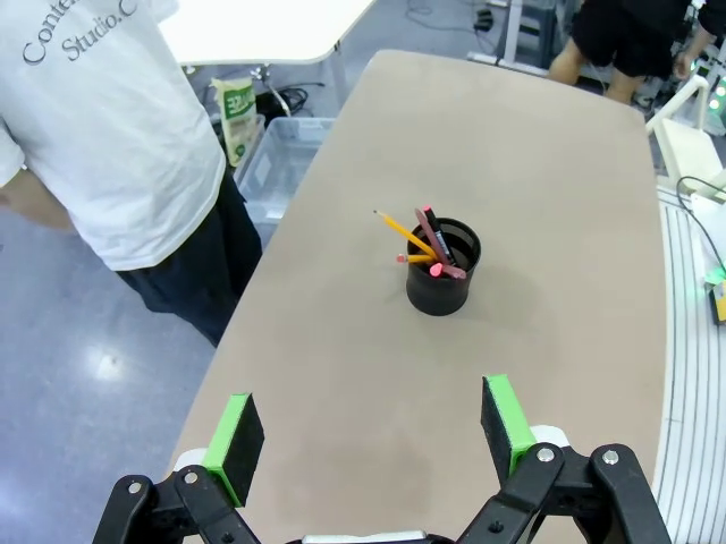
Question: Please compare point [364, 331] and point [393, 20] and say which is nearer to the camera.
A. point [364, 331] B. point [393, 20]
Answer: A

Question: Please identify which of point [200, 204] and point [58, 246] is nearest the camera.
A. point [58, 246] B. point [200, 204]
Answer: B

Question: point [160, 510] or point [581, 342] nearer to camera
A. point [160, 510] B. point [581, 342]
Answer: A

Question: Give me the range from the camera to point [101, 377].
A. 148.1 centimeters B. 313.7 centimeters C. 69.9 centimeters
Answer: A

Question: For the log: distance between point [581, 342] and point [200, 204]?
A. 68.1 centimeters B. 136.2 centimeters
Answer: A

Question: How far do you reckon point [160, 510] is from point [393, 20]?
A. 646.5 centimeters B. 321.5 centimeters C. 1300.1 centimeters
Answer: B

Question: Next, the distance between point [364, 331] and point [101, 377].
A. 219.2 centimeters B. 152.6 centimeters C. 106.2 centimeters
Answer: B

